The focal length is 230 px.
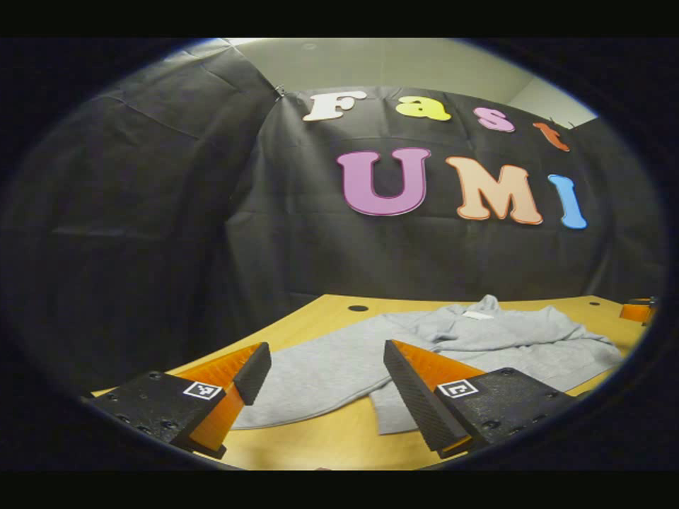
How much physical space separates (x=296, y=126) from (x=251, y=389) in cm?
97.2

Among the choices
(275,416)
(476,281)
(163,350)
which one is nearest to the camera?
(275,416)

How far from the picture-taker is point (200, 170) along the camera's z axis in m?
0.555

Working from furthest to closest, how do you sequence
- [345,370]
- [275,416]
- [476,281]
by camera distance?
[476,281] > [345,370] > [275,416]

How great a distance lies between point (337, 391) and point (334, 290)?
1.814 feet

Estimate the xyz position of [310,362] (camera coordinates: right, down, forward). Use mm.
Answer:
(-40, 172, 282)

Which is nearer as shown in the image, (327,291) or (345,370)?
(345,370)

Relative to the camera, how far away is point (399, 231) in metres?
0.730

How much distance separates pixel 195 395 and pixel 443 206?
2.570 feet

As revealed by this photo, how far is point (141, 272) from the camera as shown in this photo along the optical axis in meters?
0.402

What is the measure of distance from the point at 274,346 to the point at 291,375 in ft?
0.381

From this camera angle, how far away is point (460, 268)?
2.205 feet

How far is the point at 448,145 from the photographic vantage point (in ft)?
2.237

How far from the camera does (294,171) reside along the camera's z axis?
30.65 inches

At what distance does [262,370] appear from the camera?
12.1 cm

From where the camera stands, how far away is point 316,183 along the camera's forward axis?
0.768 meters

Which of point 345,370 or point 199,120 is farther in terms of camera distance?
point 199,120

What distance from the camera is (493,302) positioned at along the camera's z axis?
505 mm

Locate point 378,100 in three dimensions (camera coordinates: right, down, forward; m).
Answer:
(0.171, -0.743, 0.738)

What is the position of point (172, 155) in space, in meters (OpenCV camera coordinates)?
(-0.452, -0.312, 0.433)

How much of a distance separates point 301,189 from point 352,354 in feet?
2.154

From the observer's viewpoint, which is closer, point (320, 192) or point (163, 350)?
point (163, 350)

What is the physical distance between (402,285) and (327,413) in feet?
1.961
